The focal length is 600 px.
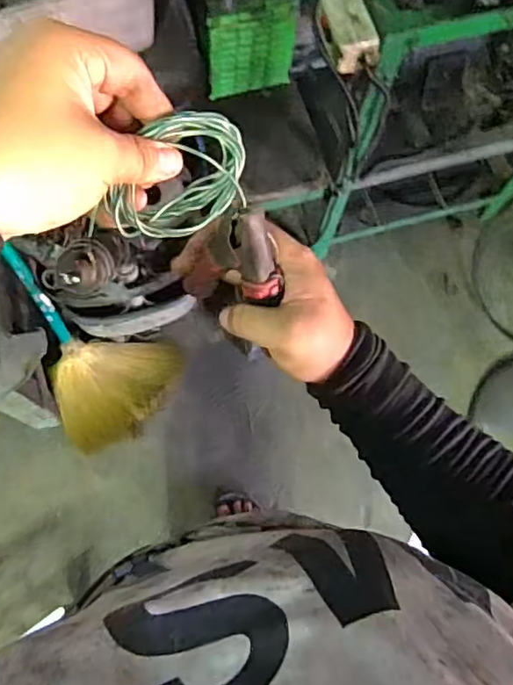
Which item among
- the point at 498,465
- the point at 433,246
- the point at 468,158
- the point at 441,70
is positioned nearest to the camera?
the point at 498,465

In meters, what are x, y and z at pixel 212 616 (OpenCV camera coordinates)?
(-0.020, 0.119, 0.266)

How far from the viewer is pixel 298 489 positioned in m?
1.359

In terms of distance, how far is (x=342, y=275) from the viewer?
60.20 inches

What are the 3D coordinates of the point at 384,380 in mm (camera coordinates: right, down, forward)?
(78, 23, 371)

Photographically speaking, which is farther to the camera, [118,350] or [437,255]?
[437,255]

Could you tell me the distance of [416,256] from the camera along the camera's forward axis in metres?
1.623

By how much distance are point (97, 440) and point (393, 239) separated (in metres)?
0.928

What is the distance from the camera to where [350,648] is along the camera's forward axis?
9.37 inches

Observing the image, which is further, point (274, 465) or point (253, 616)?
point (274, 465)

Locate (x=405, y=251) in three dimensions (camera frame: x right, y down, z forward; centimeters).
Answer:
(40.4, -24.8, 162.5)

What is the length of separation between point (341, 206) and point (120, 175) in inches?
42.78

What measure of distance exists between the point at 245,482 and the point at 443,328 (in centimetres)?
60.6

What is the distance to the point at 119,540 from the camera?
136.2 centimetres

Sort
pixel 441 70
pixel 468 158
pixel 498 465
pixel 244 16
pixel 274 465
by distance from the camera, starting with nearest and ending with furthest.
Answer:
pixel 498 465 < pixel 244 16 < pixel 441 70 < pixel 468 158 < pixel 274 465

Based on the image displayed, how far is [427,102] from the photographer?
115.4cm

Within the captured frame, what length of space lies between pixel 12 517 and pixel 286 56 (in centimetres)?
114.2

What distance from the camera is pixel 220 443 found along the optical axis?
1397mm

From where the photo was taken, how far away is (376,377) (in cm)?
37.1

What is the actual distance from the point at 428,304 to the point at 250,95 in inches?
26.27

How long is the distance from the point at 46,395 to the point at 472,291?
3.494ft

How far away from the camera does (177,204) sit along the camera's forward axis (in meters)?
0.289

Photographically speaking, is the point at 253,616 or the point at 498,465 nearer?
the point at 253,616
